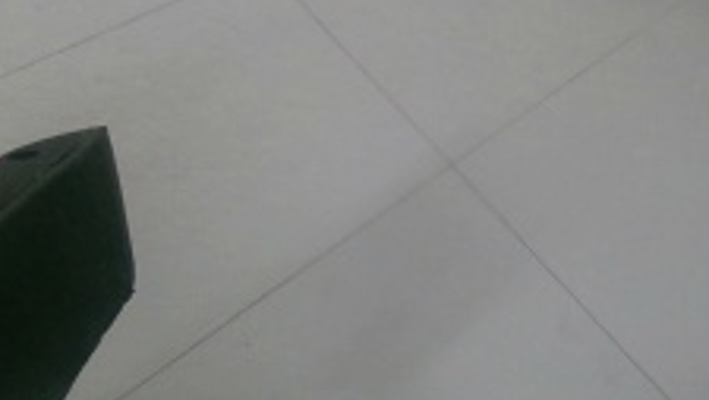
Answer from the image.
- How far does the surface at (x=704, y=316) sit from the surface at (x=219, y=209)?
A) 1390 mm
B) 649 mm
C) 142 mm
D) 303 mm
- C
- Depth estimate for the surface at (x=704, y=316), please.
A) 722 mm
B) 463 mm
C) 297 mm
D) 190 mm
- D
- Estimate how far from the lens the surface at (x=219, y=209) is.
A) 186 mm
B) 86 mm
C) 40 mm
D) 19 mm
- A
